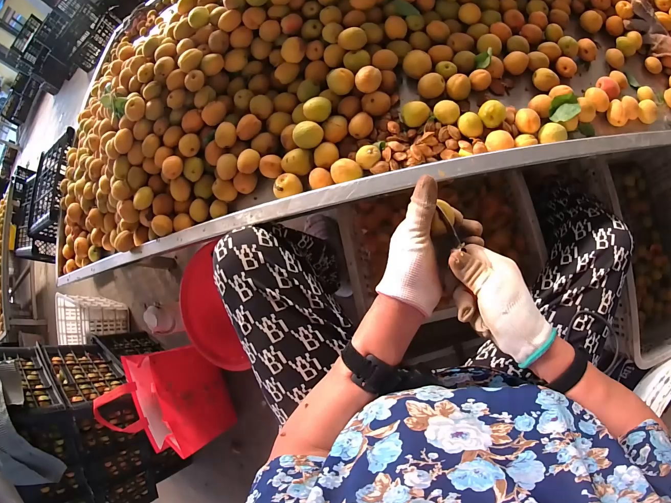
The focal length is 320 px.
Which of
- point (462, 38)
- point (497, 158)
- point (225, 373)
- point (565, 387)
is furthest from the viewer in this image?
point (225, 373)

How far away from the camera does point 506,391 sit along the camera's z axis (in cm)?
25.7

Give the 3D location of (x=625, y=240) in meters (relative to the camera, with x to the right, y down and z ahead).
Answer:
(0.404, -0.012, 0.305)

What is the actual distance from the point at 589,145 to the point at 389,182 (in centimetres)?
28.3

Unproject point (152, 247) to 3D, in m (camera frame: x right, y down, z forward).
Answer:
(-0.335, -0.004, 0.501)

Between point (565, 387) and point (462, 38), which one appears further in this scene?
point (462, 38)

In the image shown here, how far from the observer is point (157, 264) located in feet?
3.419

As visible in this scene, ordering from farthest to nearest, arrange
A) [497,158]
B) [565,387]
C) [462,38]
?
[462,38]
[497,158]
[565,387]

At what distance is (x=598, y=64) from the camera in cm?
34.9

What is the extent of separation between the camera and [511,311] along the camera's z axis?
24.9cm

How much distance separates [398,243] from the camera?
1.022 feet

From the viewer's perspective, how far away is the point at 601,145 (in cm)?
29.4

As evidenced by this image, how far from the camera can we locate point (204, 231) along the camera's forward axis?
466 millimetres

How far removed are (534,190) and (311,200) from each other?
514mm

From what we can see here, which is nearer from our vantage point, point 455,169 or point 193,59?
point 455,169

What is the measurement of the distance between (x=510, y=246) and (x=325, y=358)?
423 millimetres

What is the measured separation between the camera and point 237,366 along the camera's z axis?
25.46 inches

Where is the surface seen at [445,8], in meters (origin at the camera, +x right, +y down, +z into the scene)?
(0.166, -0.422, 0.399)

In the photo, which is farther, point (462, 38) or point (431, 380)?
point (462, 38)

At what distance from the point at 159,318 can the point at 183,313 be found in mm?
129

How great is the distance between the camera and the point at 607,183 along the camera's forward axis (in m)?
0.440

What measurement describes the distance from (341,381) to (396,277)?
122mm

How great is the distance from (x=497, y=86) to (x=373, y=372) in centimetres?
45.1
